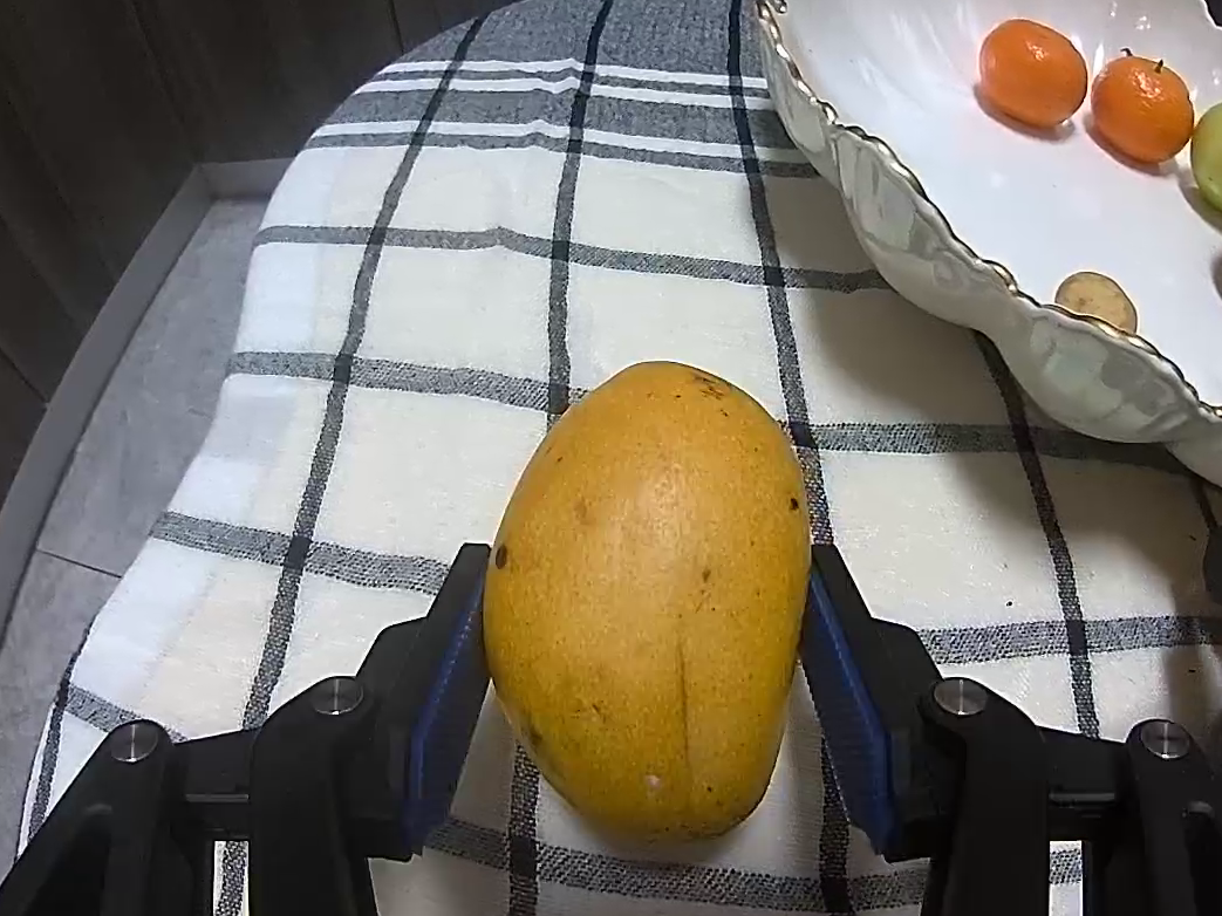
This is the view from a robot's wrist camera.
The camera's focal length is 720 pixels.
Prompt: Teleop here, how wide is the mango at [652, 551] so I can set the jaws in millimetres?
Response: To fit around the mango at [652, 551], the fingers should spread 44 millimeters.

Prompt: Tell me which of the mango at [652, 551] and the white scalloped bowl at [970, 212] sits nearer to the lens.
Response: Of the mango at [652, 551] and the white scalloped bowl at [970, 212], nearest the camera position is the mango.

